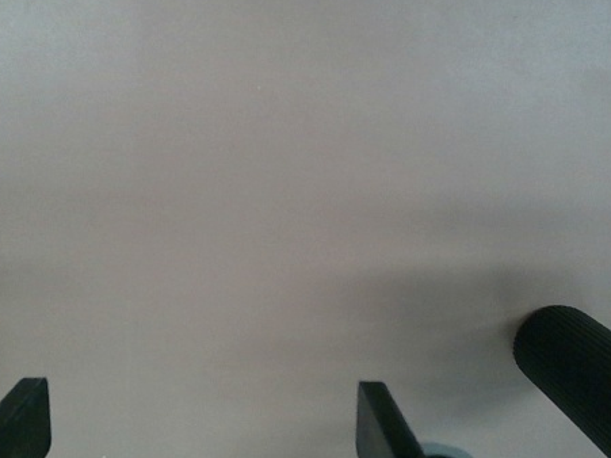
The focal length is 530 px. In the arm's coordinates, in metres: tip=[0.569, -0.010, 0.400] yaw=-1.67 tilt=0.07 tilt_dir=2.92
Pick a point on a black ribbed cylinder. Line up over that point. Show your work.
Black ribbed cylinder: pixel (599, 384)
Where the gripper would land: (232, 190)
Error right in the image ≈ 0.320 m
Error up in the image ≈ -0.154 m
Image right, in the arm's axes = (cos(yaw), sin(yaw)) = (cos(-1.67), sin(-1.67)) = (-0.099, -0.995)
Image up, in the arm's axes = (-sin(yaw), cos(yaw)) = (0.995, -0.099)
Move = error right × image right + error up × image up = 0.320 × (-0.099, -0.995) + (-0.154) × (0.995, -0.099) = (-0.185, -0.303) m
Target = tip + move = (0.569, -0.010) + (-0.185, -0.303) = (0.384, -0.313) m
Length of the move = √((-0.185)² + (-0.303)²) = 0.355 m
Lined up to begin with (within 0.02 m)? 0.355 ≥ 0.02, so no
